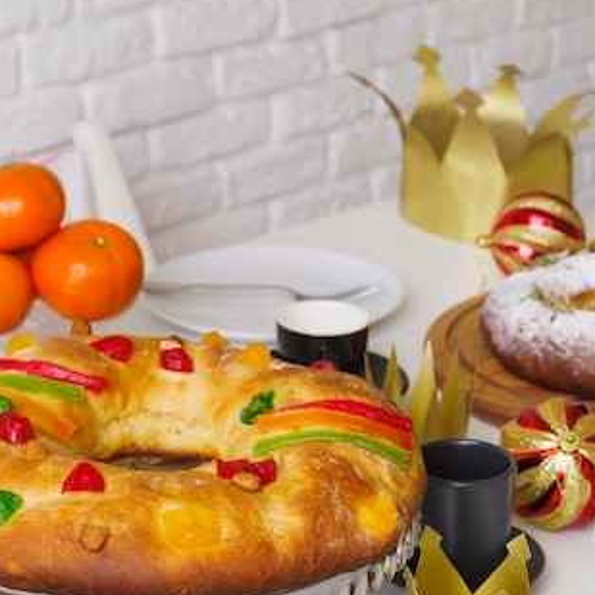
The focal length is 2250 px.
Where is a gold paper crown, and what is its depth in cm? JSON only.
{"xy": [478, 151], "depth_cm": 186.2}
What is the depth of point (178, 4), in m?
2.353
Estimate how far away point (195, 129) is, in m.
2.419
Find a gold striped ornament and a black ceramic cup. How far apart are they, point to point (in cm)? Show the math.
Gold striped ornament: pixel (563, 463), depth ≈ 130.4 cm
Black ceramic cup: pixel (470, 503), depth ≈ 121.1 cm
Difference across the image ≈ 6.5 cm
Depth difference = 130.4 - 121.1 = 9.3 cm
Distance = sqrt(difference across the image^2 + depth difference^2) = sqrt(6.5^2 + 9.3^2) = 11.3 cm
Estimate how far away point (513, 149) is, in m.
1.941
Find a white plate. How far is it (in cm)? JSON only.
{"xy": [264, 272], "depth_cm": 177.9}
